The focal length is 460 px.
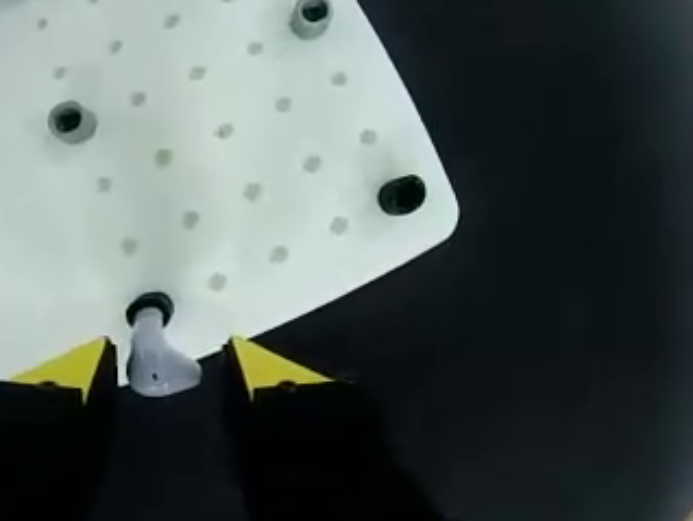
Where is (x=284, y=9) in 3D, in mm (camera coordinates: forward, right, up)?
(130, -16, 78)

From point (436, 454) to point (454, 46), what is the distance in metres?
0.146

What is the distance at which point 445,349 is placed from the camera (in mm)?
158

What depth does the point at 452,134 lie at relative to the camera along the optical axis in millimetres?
153

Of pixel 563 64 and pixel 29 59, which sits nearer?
pixel 29 59

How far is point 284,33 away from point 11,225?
0.106 m

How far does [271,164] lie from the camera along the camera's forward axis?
133 millimetres

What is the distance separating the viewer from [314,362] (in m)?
0.146

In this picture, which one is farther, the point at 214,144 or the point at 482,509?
the point at 482,509

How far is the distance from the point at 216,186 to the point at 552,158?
12.7cm

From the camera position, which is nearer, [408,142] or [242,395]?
[242,395]

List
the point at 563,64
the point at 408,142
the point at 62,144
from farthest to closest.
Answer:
the point at 563,64 > the point at 408,142 > the point at 62,144

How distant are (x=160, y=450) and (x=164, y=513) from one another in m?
0.028

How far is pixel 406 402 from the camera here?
0.513 ft

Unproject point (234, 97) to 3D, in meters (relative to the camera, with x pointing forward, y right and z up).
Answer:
(0.128, -0.032, 0.049)

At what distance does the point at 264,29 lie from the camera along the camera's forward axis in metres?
0.129

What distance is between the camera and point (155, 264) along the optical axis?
4.98 inches

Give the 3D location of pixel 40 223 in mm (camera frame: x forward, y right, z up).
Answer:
(116, -90, 9)

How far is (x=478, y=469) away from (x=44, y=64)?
0.711 ft

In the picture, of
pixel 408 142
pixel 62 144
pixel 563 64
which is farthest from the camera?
pixel 563 64

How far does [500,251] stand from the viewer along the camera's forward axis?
0.161m

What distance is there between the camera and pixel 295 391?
0.307 feet
